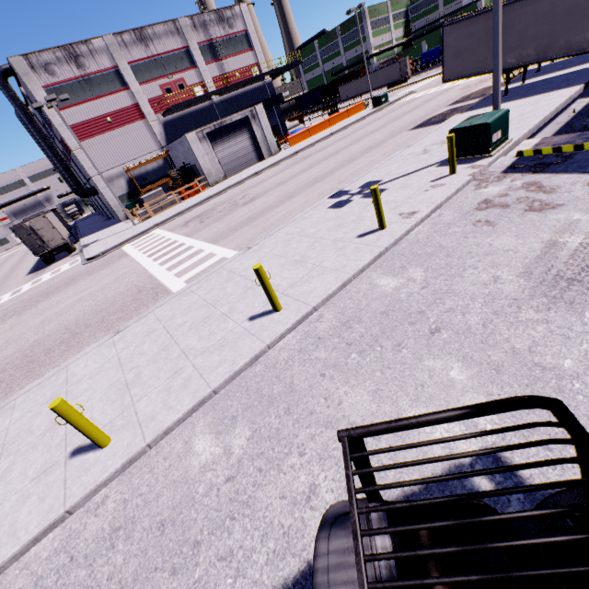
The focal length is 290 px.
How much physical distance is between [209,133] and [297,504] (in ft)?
104

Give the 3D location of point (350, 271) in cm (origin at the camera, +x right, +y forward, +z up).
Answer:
(132, 698, 53)

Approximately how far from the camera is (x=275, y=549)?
10.4ft

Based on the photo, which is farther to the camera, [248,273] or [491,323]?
[248,273]

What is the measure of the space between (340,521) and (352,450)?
88 centimetres

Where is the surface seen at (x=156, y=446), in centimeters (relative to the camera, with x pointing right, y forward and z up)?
(-230, 493, -255)

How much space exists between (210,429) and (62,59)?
3745cm

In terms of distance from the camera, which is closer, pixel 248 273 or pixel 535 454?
pixel 535 454

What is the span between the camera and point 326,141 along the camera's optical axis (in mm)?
28797

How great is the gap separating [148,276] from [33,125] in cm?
3077

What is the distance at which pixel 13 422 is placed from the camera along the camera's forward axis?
6.84 m

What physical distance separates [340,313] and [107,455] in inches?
191

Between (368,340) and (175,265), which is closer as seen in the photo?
(368,340)

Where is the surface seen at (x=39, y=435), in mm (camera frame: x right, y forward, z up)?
(-5278, 6086, -2919)

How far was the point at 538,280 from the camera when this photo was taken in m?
4.93

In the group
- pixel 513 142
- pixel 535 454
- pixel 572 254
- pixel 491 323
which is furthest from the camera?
pixel 513 142

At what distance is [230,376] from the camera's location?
18.1 ft

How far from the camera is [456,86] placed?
27.8 metres

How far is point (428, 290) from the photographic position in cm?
570

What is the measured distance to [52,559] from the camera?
13.1 feet

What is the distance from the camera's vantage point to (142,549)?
12.0 ft

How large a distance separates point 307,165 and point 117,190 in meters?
22.0

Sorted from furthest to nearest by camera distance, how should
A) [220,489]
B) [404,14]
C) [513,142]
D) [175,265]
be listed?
[404,14] → [175,265] → [513,142] → [220,489]
